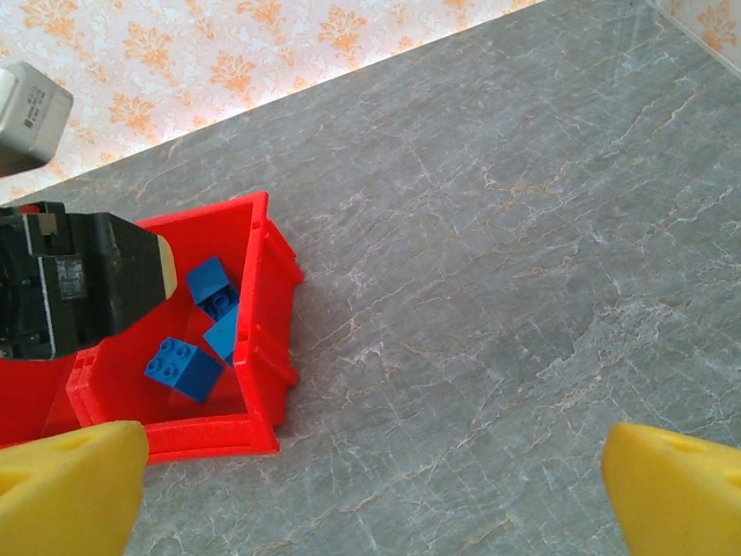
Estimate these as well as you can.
**Question:** How wide should I open the fingers to get around the blue brick located at (x=183, y=367)?
A) 0.4 cm
B) 3.1 cm
C) 1.6 cm
D) 0.8 cm
**Answer:** B) 3.1 cm

**Question:** Can you estimate how long the blue brick located at (x=183, y=367) is?
A) 8.5 cm
B) 4.7 cm
C) 15.5 cm
D) 28.1 cm
**Answer:** B) 4.7 cm

**Question:** depth of the red tray located at (x=109, y=388)
A) 30.2 cm
B) 15.2 cm
**Answer:** A) 30.2 cm

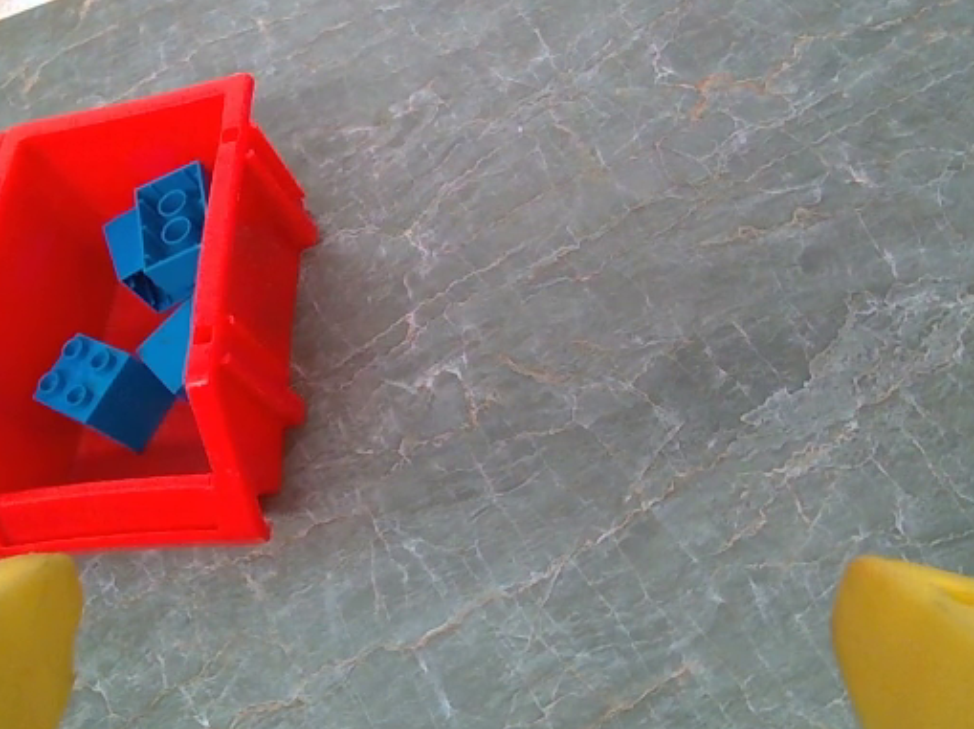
**Question:** depth of the blue brick located at (x=98, y=385)
A) 19.4 cm
B) 45.2 cm
C) 29.7 cm
**Answer:** C) 29.7 cm

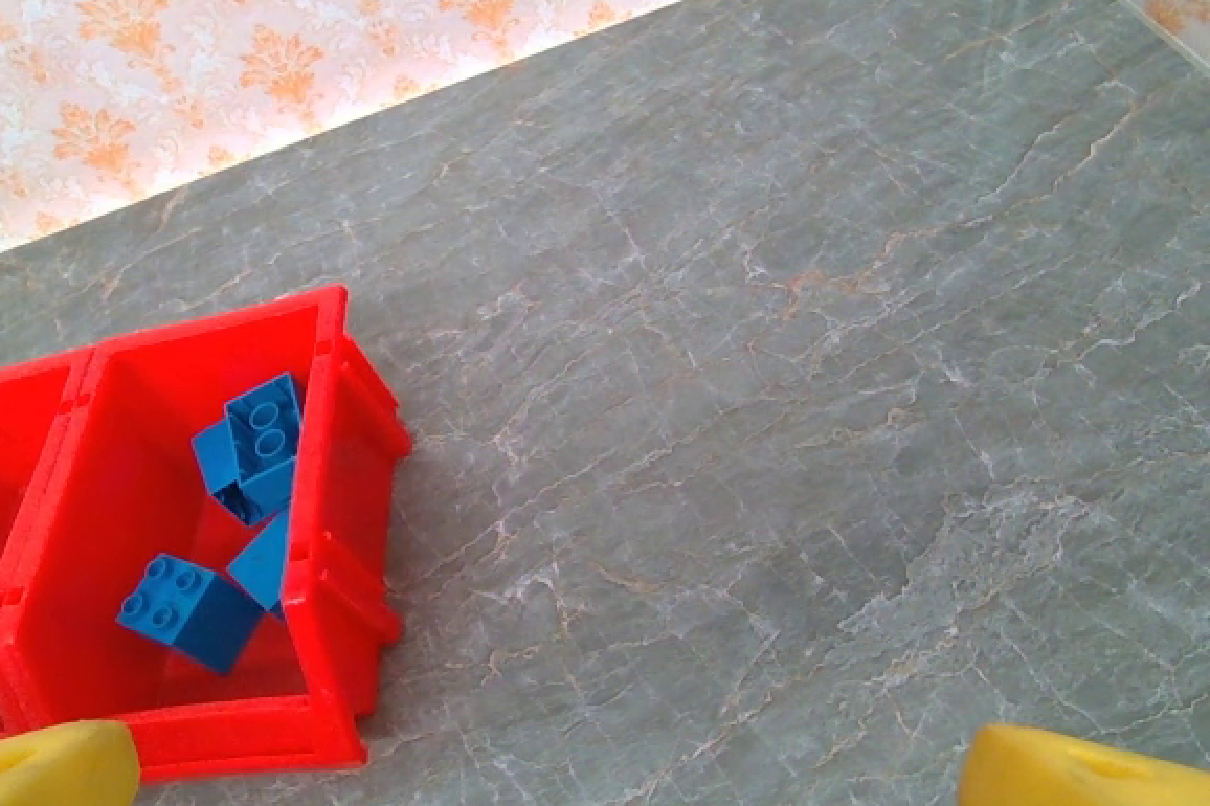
**Question:** depth of the blue brick located at (x=185, y=608)
A) 31.6 cm
B) 17.2 cm
**Answer:** A) 31.6 cm

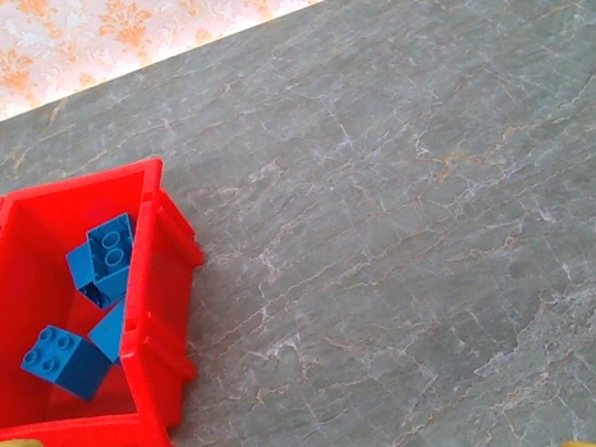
**Question:** depth of the blue brick located at (x=62, y=359)
A) 16.6 cm
B) 30.9 cm
**Answer:** B) 30.9 cm

